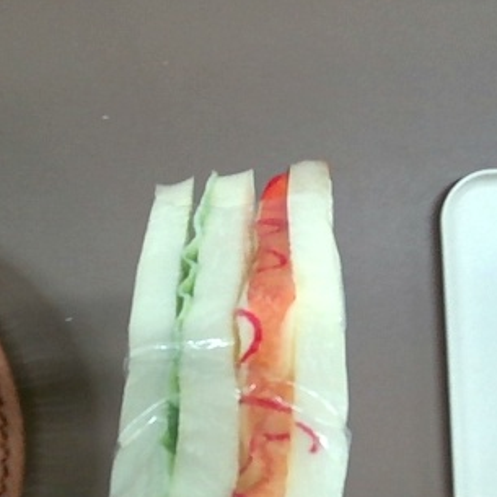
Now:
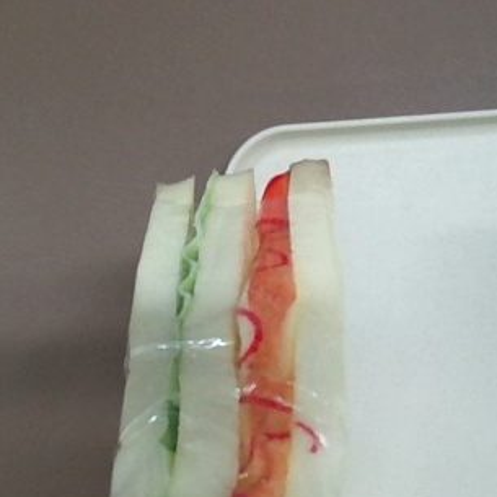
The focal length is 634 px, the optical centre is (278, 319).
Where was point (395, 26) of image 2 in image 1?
out of view
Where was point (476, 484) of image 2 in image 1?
out of view
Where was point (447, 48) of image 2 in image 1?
out of view
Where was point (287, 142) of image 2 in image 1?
[483, 176]
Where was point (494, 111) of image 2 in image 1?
out of view
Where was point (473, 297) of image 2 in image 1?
out of view
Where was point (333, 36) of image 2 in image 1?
out of view
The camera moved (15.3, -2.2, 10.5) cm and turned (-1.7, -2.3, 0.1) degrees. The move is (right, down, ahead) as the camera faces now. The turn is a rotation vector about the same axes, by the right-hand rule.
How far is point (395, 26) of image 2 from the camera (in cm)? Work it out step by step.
Same point in image 1: out of view, so can't triangulate
Depth by eye ≈ 31.5 cm
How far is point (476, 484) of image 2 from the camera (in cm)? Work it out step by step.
Same point in image 1: out of view, so can't triangulate
Depth by eye ≈ 33.3 cm
